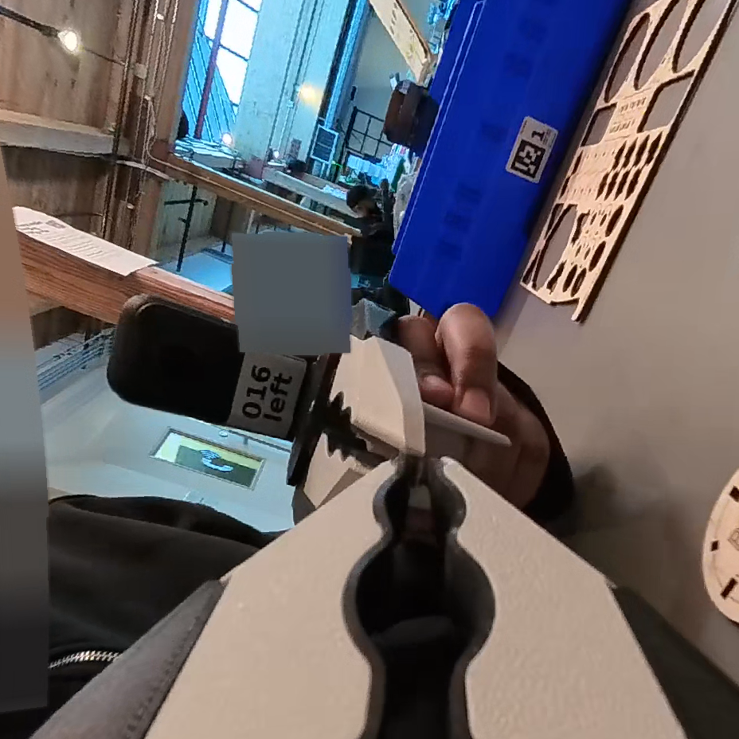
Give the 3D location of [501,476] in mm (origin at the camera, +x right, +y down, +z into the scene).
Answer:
(54, 46, 253)

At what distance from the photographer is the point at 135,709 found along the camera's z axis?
0.230 feet

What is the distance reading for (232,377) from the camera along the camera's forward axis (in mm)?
295

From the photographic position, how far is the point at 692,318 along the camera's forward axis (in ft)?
0.822

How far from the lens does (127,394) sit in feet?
0.909

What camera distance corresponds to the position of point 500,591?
0.286 ft

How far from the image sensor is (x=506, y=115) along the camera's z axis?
557mm

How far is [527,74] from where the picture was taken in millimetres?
550

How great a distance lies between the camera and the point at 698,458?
0.677 feet

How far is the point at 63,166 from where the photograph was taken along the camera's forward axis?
215.78 inches
